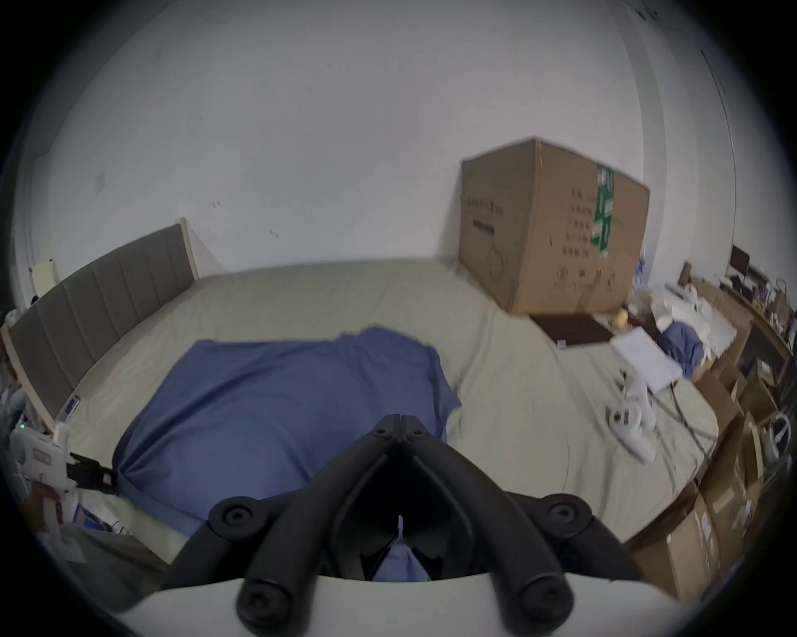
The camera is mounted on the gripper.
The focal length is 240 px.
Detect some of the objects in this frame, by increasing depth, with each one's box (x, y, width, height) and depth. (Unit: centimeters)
blue cloth: [112, 328, 348, 207]; 32.2 cm
large cardboard box: [459, 139, 190, 176]; 49.7 cm

